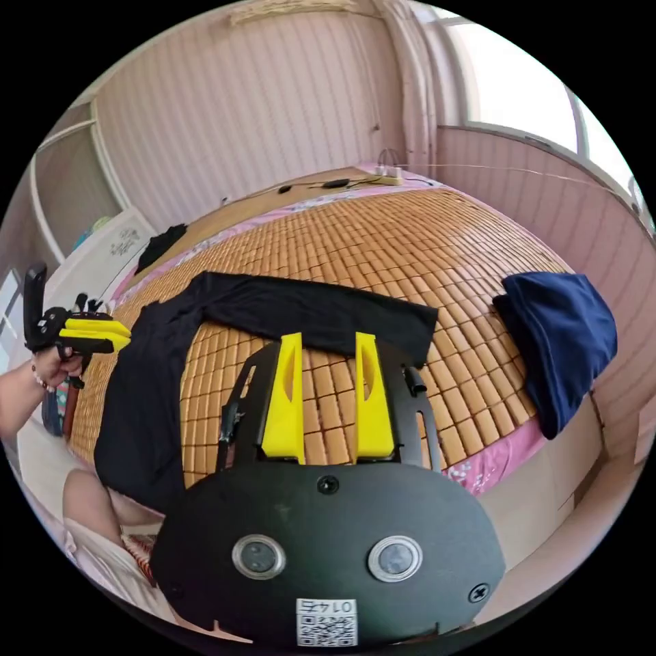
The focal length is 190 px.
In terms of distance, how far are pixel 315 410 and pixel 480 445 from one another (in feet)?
0.617

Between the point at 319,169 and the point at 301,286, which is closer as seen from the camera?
the point at 301,286

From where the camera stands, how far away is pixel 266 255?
1.565 feet

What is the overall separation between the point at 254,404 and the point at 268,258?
464 mm

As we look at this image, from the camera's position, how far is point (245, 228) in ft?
2.302

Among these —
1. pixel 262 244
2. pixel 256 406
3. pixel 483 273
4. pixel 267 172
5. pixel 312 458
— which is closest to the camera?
pixel 256 406

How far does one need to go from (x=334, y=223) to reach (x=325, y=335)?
393 mm

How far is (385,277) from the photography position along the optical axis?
12.33 inches

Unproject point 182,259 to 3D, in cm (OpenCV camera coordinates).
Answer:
(-71.7, -36.7, 74.1)

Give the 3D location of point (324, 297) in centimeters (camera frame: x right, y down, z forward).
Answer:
(-0.6, -6.0, 31.2)

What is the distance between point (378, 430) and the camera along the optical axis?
63 millimetres

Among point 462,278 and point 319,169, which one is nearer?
point 462,278

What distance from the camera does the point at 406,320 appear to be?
25.3 cm

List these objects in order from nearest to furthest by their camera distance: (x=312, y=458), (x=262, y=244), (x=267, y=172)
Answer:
(x=312, y=458) → (x=262, y=244) → (x=267, y=172)

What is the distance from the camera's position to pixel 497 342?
0.648 feet

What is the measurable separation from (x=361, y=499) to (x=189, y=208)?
2035 millimetres

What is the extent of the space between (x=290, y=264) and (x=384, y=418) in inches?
16.01

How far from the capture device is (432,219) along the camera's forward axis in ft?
1.375

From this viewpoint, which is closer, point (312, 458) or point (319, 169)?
point (312, 458)

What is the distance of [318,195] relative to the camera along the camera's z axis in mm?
752

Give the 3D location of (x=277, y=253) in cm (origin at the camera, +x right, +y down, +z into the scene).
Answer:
(-13.5, -21.2, 46.7)

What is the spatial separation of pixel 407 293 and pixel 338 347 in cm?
14.0

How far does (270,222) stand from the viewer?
0.647m
